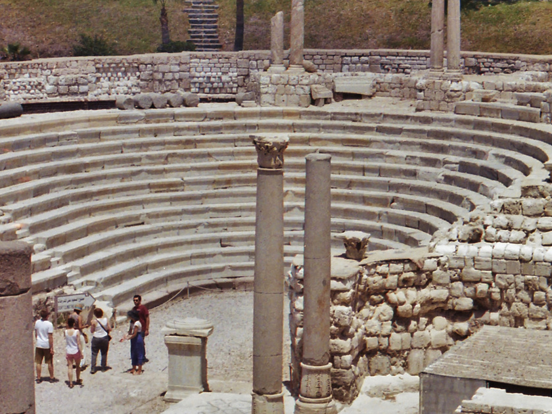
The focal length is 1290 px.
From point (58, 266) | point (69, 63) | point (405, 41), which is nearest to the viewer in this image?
point (58, 266)

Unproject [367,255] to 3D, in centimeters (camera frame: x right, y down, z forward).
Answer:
(143, 76, 2023)

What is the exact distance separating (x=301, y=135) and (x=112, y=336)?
871 cm

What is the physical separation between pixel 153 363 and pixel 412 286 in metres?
4.92

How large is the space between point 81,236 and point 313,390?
9.52 meters

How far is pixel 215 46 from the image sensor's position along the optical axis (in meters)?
54.5

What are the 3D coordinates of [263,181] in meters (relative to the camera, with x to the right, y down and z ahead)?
(-0.17, -0.35, 17.43)

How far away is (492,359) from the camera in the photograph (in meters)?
15.9

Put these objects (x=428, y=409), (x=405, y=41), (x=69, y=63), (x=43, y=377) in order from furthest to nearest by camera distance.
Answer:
(x=405, y=41) > (x=69, y=63) > (x=43, y=377) > (x=428, y=409)

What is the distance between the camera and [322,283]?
58.7 feet

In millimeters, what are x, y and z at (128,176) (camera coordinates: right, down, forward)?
(-3245, -674, 28634)

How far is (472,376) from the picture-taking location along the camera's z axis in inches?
596

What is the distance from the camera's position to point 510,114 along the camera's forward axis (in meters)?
29.0

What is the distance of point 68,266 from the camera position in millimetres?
24802

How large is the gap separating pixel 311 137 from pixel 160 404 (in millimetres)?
11929

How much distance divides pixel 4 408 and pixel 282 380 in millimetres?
8628

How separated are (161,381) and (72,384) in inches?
55.4

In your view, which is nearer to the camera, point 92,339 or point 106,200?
point 92,339

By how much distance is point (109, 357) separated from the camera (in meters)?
22.4

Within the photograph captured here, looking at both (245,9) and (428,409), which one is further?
(245,9)

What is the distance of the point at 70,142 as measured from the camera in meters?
28.7

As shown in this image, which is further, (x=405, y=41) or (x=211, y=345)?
(x=405, y=41)

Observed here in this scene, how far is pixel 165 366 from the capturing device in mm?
21906
